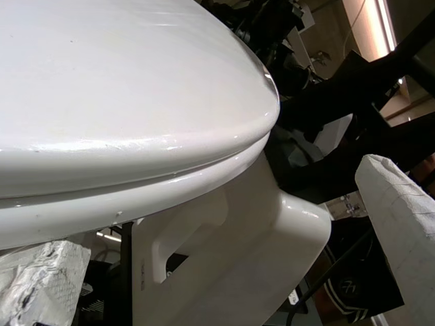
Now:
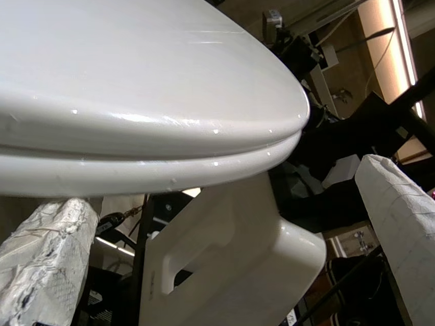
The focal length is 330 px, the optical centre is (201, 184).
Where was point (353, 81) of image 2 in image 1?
[330, 42]
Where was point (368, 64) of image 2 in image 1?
[344, 22]
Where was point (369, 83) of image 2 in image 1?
[346, 43]
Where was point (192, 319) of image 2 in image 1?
[193, 299]
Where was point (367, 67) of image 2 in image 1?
[344, 26]
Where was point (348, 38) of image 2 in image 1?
out of view
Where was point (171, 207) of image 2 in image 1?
hidden
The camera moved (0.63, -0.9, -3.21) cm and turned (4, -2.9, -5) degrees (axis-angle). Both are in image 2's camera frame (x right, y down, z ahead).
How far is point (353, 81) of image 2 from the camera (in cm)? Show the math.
Match in image 1: (330, 42)
Lens distortion: small
Corrected for the turn = (330, 42) rotated by (-4, 2.9, 5) degrees = (357, 78)
Disparity in x = 357 − 353 = 4 px, too small to triangulate
Depth ≈ 172.2 cm
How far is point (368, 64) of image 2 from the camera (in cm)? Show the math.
Match in image 1: (344, 22)
Lens distortion: small
Corrected for the turn = (344, 22) rotated by (-4, 2.9, 5) degrees = (372, 60)
Disparity in x = 372 − 368 = 4 px, too small to triangulate
Depth ≈ 165.8 cm
